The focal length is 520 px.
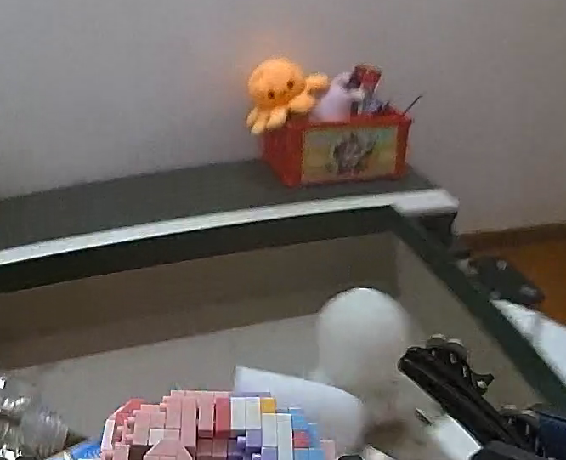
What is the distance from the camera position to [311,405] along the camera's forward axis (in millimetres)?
187

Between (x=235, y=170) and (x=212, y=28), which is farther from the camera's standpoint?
(x=235, y=170)

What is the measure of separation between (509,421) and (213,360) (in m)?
0.178

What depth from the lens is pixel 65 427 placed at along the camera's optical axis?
0.683 ft

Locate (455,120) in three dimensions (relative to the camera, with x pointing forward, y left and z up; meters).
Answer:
(1.543, -0.537, 0.350)

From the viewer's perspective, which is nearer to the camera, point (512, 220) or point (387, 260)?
point (387, 260)

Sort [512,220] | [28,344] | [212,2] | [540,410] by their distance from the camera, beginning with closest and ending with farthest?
[540,410] → [28,344] → [212,2] → [512,220]

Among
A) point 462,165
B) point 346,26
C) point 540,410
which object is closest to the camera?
point 540,410

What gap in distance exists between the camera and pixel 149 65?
46.56 inches

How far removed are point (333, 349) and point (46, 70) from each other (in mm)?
1127

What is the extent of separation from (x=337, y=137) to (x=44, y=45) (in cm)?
70.0

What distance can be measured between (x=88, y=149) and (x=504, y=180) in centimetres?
134.4

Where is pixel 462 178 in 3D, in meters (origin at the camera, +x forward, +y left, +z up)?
(1.662, -0.595, 0.184)

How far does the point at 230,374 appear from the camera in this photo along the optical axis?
0.268 meters

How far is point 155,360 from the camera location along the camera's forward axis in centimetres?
27.5

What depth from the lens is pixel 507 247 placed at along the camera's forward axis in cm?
184.5

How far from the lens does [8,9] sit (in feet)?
3.273

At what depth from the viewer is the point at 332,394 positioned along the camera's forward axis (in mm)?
197

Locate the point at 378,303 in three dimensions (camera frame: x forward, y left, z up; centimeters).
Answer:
(21.8, -4.1, -3.0)

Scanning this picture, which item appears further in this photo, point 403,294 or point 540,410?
point 403,294

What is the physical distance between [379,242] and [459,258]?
1.002 m

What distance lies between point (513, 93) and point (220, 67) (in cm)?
96.6

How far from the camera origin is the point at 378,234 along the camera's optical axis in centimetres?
33.0
